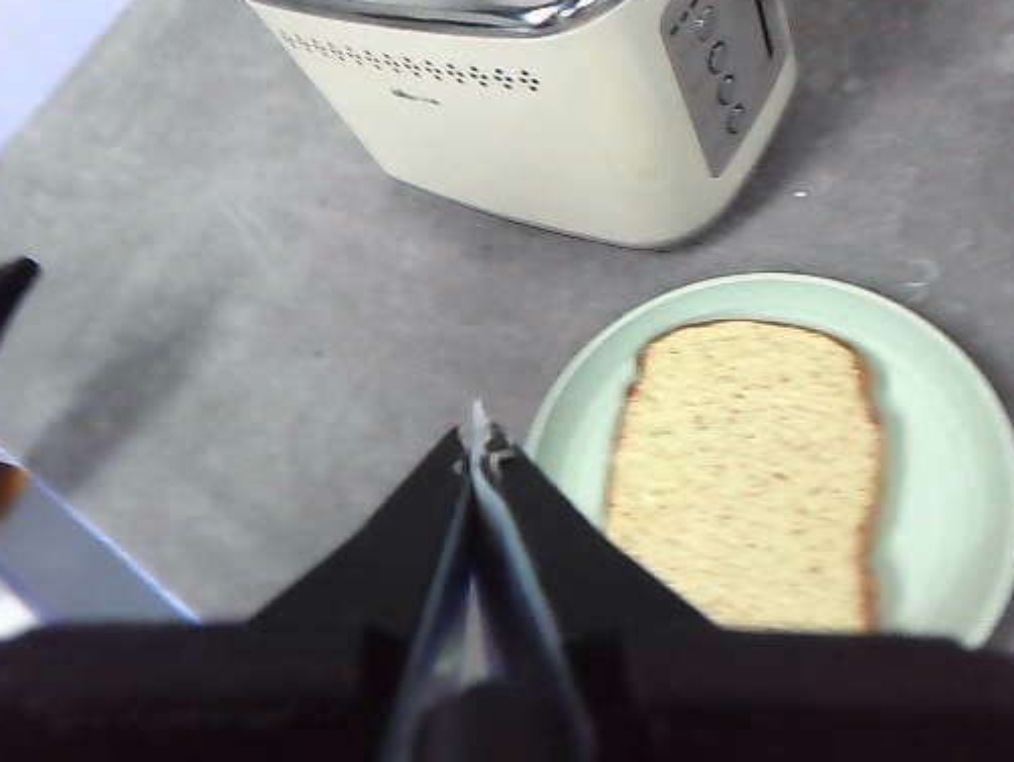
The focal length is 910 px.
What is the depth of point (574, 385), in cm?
44.4
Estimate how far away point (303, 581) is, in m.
0.087
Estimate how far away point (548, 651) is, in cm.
8.0
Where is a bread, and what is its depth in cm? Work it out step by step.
Pixel: (746, 478)
Edges: (612, 470), (878, 479)
Size in the image = sqrt((878 - 612)^2 + (479 - 470)^2) = 266 px
Actual size ≈ 10.9 cm
Distance = focal length * actual size / size in the image = 910 * 10.9 / 266 = 37.3 cm
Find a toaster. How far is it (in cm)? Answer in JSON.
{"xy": [556, 53], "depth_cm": 36.8}
